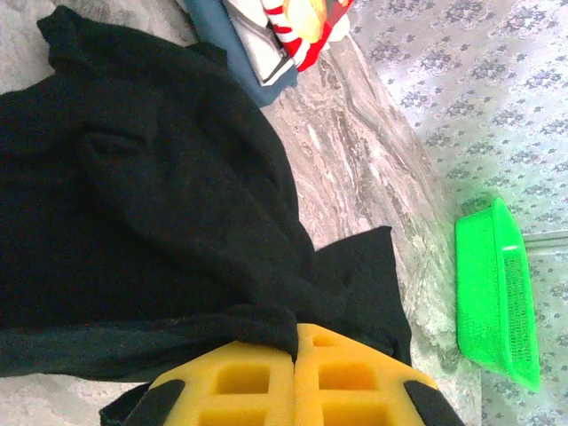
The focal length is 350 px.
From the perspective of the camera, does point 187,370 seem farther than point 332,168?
No

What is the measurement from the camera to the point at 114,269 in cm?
22.1

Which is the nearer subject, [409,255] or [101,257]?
[101,257]

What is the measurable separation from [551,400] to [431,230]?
44.7 cm

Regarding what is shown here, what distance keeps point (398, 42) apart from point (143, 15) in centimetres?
43.0

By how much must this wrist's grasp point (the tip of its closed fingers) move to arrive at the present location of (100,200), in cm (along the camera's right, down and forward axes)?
(-11.8, -4.3, 12.2)

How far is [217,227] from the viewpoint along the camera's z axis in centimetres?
25.9

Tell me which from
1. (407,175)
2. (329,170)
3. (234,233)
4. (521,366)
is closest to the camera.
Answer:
(234,233)

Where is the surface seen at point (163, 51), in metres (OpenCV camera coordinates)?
(-0.091, -0.118, 0.252)

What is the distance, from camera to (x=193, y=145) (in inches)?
10.80

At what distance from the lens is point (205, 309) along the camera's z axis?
0.816 ft

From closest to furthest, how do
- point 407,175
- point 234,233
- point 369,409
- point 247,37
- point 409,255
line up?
1. point 369,409
2. point 234,233
3. point 247,37
4. point 409,255
5. point 407,175

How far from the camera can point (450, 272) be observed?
2.402 feet

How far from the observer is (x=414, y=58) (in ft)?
1.940

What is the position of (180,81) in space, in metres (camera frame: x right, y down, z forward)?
(-0.082, -0.101, 0.264)

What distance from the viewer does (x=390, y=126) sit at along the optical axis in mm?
634

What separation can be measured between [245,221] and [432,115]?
0.547 meters

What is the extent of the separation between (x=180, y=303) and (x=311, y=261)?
16.1cm

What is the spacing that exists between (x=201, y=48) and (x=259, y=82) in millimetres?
64

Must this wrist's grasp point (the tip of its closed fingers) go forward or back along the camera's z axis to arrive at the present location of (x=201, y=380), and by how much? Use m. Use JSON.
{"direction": "back", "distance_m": 0.030}

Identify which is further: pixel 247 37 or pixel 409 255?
pixel 409 255

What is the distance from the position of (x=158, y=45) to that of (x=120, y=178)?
0.107m

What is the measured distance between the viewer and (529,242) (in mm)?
905

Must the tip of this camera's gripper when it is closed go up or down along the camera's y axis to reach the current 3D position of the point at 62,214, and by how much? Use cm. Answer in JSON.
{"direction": "up", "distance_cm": 3.5}

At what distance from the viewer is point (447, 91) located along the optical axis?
0.628 m

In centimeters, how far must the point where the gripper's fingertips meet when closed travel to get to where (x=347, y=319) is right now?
32.2

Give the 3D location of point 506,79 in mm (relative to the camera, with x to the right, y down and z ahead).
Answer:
(367, -226, 580)
